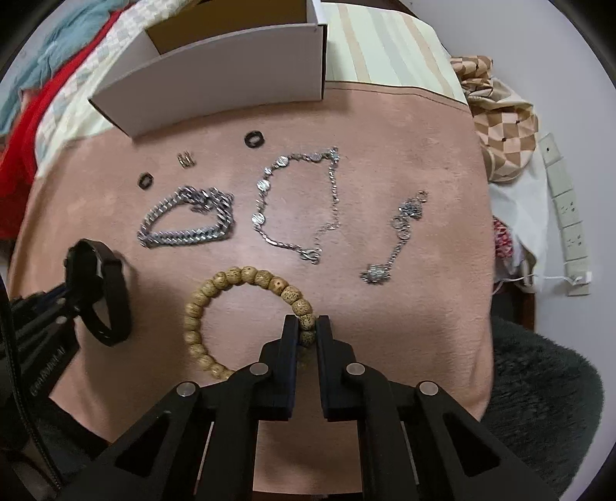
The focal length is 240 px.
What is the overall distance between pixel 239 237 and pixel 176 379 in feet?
0.34

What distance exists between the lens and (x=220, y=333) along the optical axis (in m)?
0.13

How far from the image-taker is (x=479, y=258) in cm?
13.3

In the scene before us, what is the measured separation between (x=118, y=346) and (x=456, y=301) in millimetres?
242

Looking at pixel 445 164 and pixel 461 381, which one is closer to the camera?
pixel 461 381

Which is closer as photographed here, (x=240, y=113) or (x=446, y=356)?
(x=446, y=356)

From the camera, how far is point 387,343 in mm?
127

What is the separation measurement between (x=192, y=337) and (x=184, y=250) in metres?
0.06

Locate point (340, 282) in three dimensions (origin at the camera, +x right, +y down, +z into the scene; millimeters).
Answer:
(19, 12, 133)

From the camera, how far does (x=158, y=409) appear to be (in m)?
0.05

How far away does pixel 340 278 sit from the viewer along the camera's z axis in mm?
133

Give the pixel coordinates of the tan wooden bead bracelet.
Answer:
[246,320]

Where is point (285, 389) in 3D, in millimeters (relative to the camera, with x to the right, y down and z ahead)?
(-7, 44, 72)

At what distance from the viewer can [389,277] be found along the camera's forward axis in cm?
13.2

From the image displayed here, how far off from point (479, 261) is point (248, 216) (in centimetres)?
15.7

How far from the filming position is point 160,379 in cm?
12.6

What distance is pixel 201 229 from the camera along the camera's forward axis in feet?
0.45
